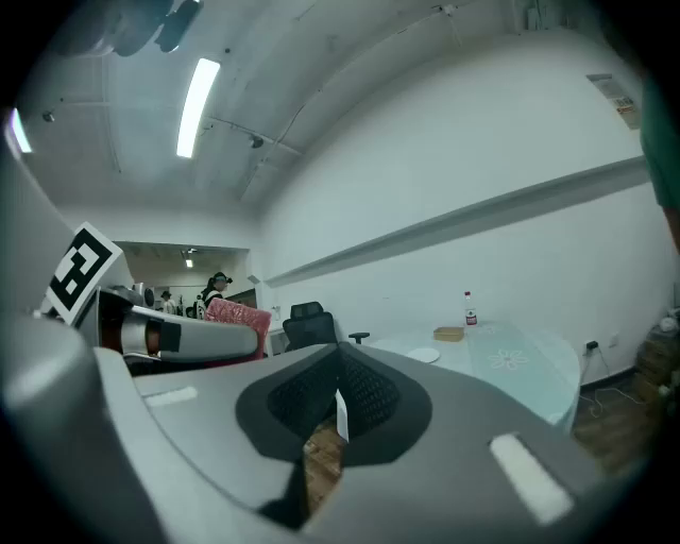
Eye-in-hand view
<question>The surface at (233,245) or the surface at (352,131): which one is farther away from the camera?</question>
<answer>The surface at (233,245)</answer>
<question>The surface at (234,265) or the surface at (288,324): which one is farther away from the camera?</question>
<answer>The surface at (234,265)</answer>
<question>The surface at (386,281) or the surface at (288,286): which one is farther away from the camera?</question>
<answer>The surface at (288,286)</answer>
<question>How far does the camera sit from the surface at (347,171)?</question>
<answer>Around 5.0ft</answer>
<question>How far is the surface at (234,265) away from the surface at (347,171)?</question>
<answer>Around 16.5ft</answer>
